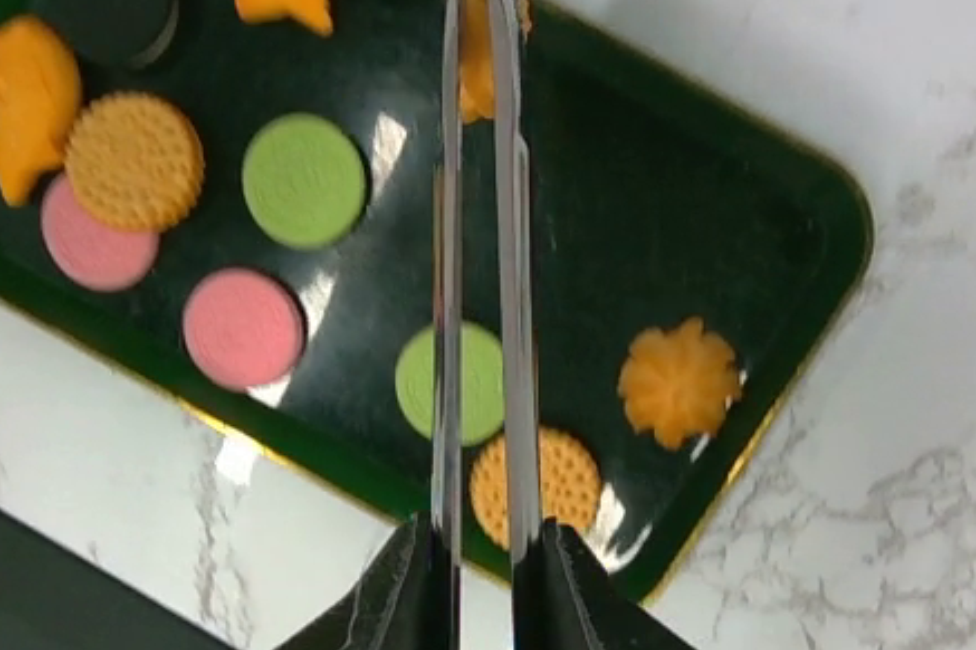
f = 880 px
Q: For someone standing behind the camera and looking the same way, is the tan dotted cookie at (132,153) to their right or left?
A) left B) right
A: A)
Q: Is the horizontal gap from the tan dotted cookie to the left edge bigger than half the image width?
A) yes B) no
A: B)
